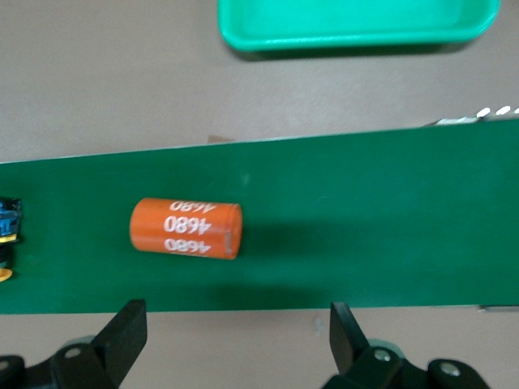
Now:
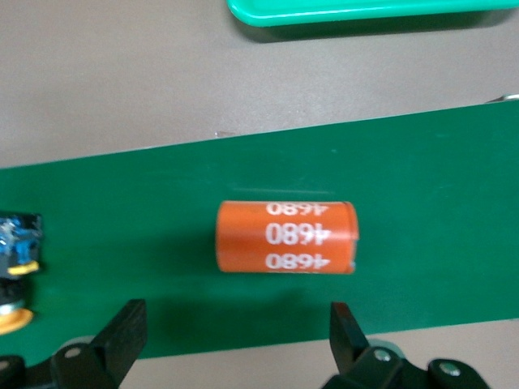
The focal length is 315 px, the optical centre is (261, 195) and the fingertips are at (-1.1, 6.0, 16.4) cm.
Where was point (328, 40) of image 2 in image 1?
[307, 61]
